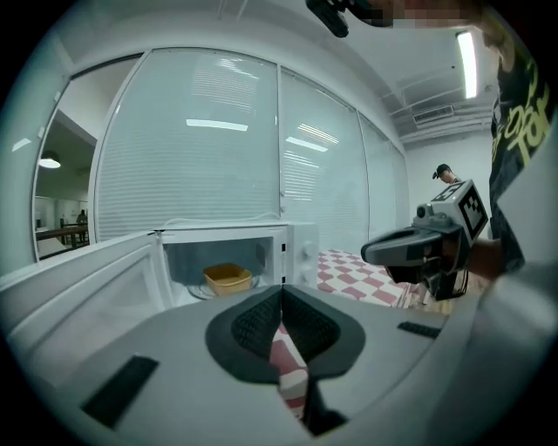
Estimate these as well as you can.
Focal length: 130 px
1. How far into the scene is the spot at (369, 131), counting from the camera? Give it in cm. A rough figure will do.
It's roughly 131cm from the lens.
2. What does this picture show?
It shows a wide-angle view past your gripper's dark jaws toward an open white microwave in a room with frosted glass panels, with someone holding another gripper on the right.
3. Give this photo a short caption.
Gripper facing an open white microwave
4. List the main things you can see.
I can see an open white microwave with a yellow container, a checkered cloth, glass panels, a ceiling light, people and a hand-held gripper.
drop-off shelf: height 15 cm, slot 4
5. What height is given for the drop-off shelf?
The drop-off shelf's height is given as 15 cm.
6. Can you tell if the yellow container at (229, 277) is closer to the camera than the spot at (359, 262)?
yes
